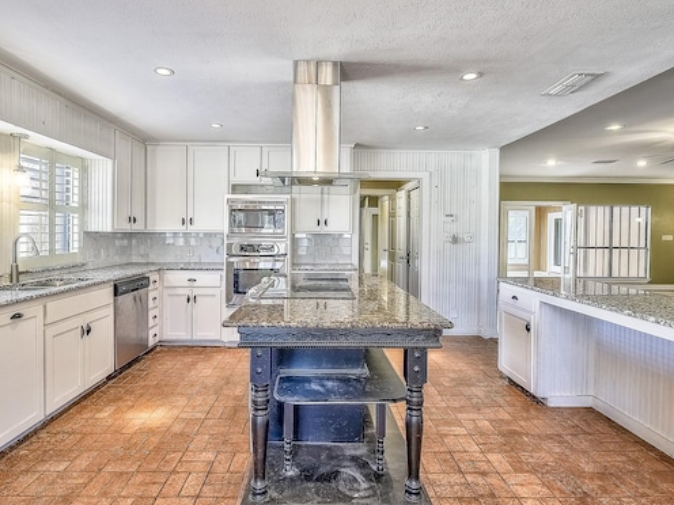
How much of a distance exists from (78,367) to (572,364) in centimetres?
358

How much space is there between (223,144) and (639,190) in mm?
8551

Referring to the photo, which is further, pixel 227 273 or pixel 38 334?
pixel 227 273

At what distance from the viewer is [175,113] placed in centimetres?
359

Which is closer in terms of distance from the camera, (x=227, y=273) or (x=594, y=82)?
(x=594, y=82)

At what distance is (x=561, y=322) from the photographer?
3.09 m

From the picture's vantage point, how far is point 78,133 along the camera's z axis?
3.39m

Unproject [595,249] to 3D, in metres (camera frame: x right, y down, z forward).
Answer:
(5.33, -0.08, 8.80)

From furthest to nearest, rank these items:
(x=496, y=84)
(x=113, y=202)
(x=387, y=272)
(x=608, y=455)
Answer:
(x=387, y=272) > (x=113, y=202) > (x=496, y=84) > (x=608, y=455)

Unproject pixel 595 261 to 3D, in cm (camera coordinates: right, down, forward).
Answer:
(536, 17, 885)

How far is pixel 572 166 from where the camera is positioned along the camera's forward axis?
7.23 meters

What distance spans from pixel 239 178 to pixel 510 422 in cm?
358

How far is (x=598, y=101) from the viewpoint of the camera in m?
3.28

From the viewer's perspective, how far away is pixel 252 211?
4.46 metres

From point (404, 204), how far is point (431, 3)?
4.32 metres

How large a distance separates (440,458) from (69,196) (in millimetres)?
3722

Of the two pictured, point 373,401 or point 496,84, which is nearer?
point 373,401

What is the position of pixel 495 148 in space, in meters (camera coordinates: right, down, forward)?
(1.91, -1.26, 5.08)

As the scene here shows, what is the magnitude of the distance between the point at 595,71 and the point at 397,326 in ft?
7.28

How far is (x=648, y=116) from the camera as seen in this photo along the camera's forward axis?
405 cm

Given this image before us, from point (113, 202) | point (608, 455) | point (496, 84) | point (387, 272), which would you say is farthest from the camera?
point (387, 272)

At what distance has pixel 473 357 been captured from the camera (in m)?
4.34

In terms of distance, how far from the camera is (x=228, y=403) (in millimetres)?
3078
